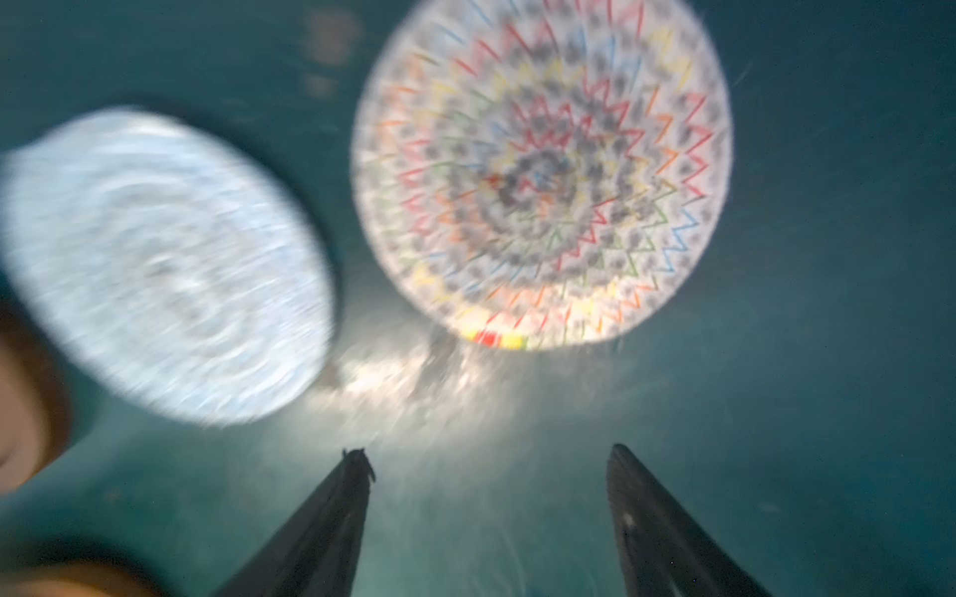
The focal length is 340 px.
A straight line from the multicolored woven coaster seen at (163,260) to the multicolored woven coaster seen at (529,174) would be 12.6 centimetres long.
